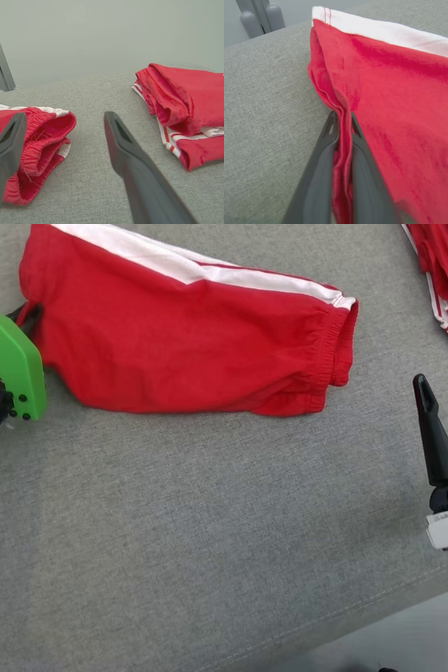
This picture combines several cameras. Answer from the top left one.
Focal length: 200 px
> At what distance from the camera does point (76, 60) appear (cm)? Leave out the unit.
70.0
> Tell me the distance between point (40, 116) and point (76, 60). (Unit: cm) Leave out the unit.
54.3
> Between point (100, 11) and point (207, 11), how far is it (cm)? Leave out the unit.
35.9
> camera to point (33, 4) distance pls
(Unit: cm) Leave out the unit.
55.7
